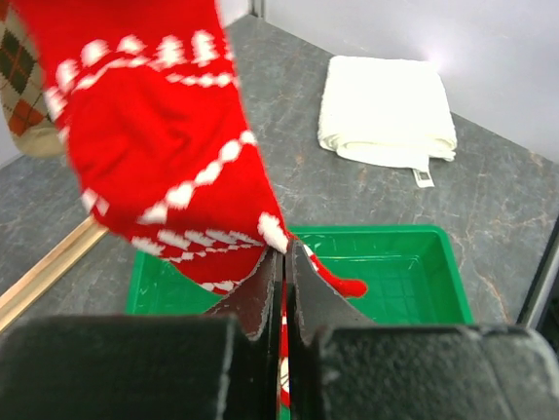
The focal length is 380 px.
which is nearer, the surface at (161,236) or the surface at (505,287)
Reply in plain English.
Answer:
Out of the surface at (161,236) and the surface at (505,287), closest to the camera is the surface at (161,236).
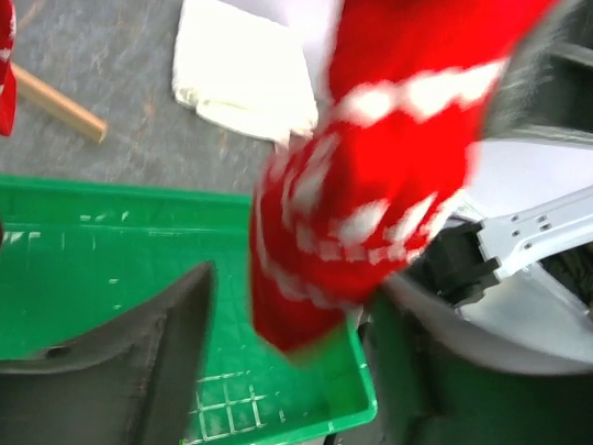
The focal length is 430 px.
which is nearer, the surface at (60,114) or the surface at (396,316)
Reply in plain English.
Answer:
Out of the surface at (60,114) and the surface at (396,316), closest to the camera is the surface at (396,316).
